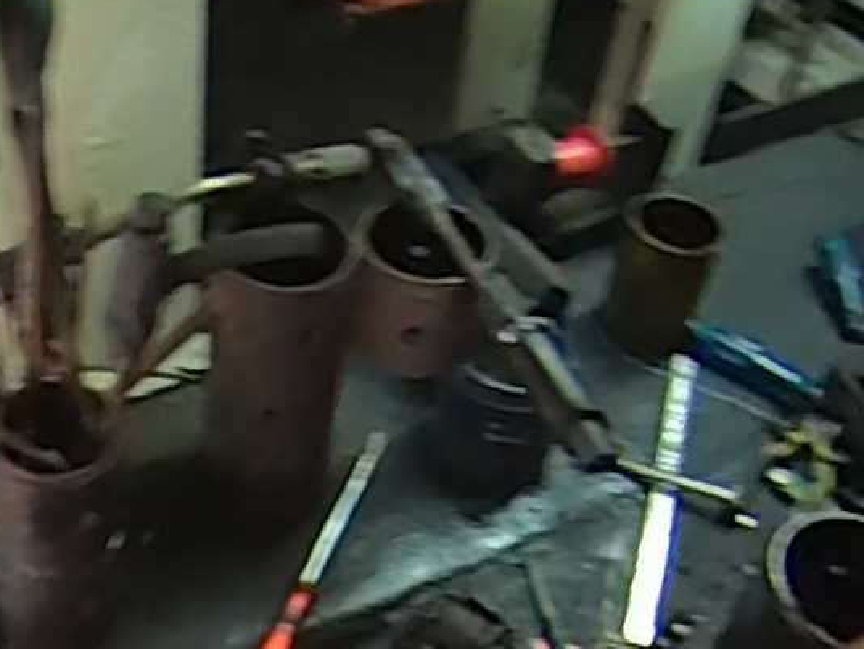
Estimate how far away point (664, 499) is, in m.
0.934
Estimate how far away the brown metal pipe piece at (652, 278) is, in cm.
103.4
